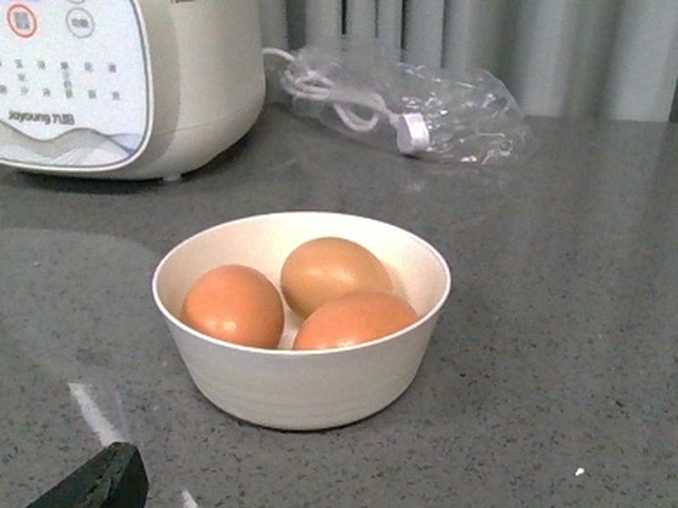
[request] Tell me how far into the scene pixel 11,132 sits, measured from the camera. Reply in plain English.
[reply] Pixel 11,132 lies at roughly 0.462 meters from the camera.
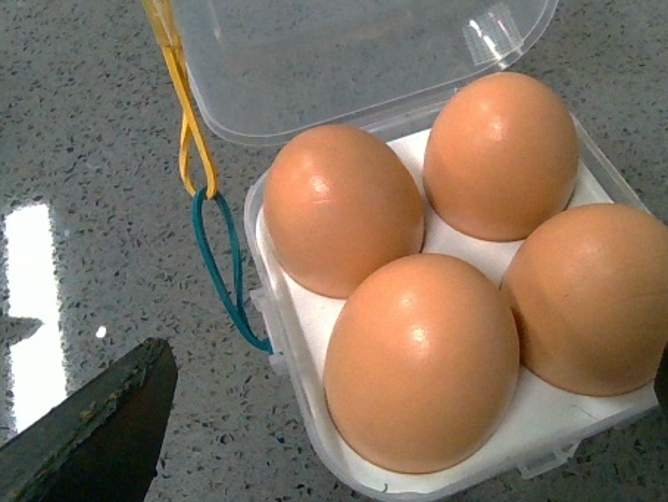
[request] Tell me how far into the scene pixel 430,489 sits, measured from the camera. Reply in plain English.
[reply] Pixel 430,489 lies at roughly 0.125 meters from the camera.
